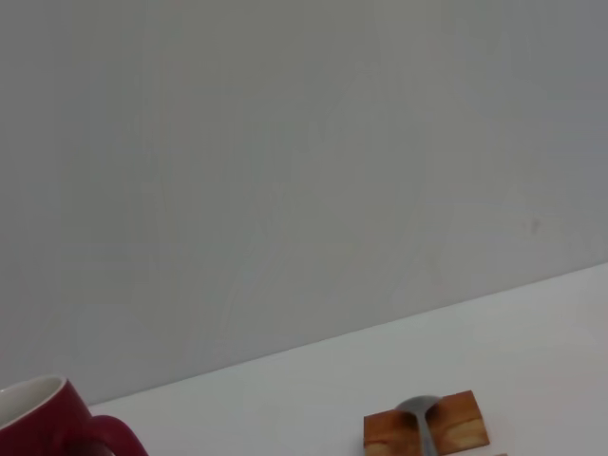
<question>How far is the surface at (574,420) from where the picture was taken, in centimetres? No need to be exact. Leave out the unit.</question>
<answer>28</answer>
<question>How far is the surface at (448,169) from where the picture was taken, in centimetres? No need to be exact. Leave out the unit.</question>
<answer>47</answer>
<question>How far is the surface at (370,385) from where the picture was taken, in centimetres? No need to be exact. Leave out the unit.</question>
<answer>39</answer>
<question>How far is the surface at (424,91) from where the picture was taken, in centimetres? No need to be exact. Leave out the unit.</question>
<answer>45</answer>
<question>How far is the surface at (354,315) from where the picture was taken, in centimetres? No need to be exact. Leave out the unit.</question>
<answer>50</answer>
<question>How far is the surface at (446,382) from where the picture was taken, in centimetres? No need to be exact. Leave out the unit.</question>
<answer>36</answer>
